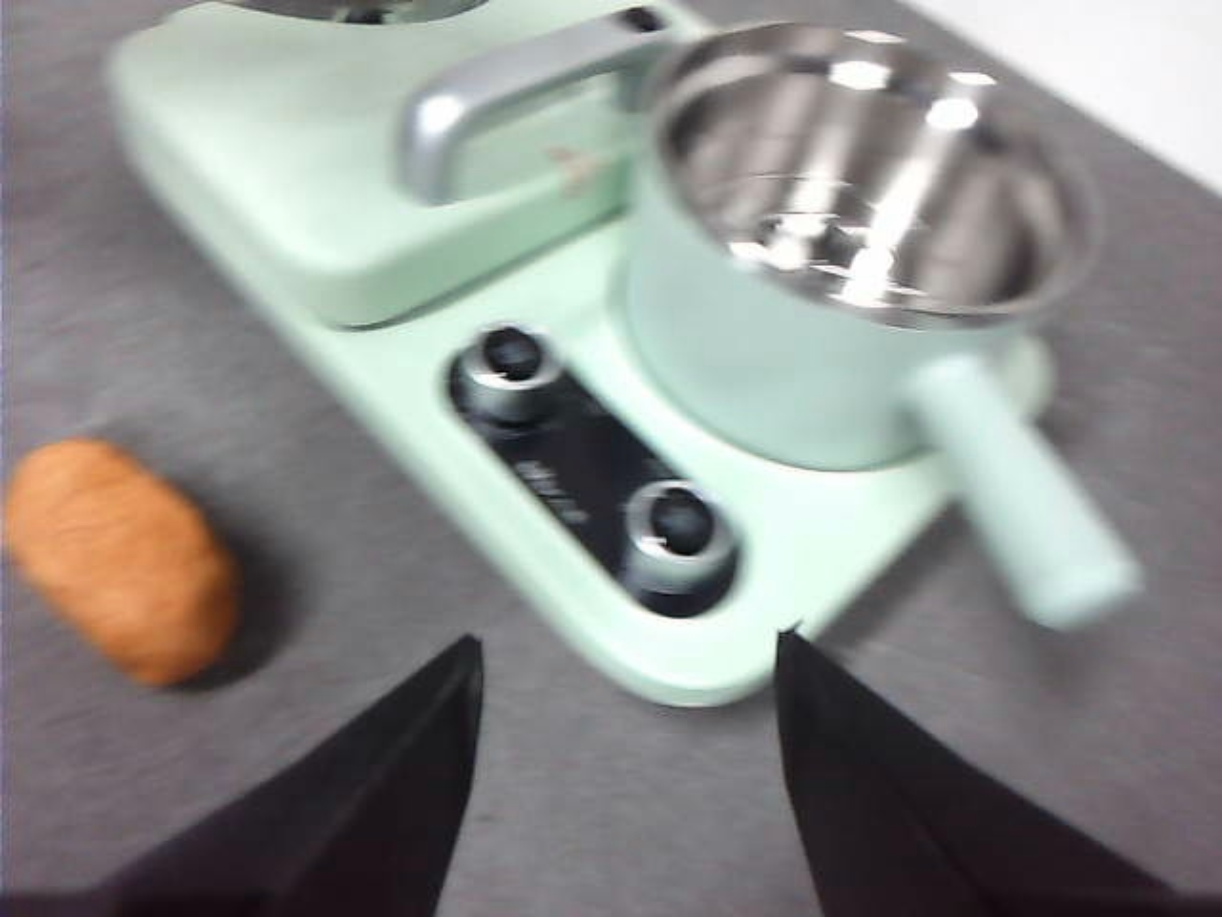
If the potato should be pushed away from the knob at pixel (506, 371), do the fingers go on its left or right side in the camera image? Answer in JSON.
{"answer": "right"}
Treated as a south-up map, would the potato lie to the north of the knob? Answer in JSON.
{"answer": "yes"}
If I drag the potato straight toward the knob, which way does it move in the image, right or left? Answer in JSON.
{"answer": "right"}
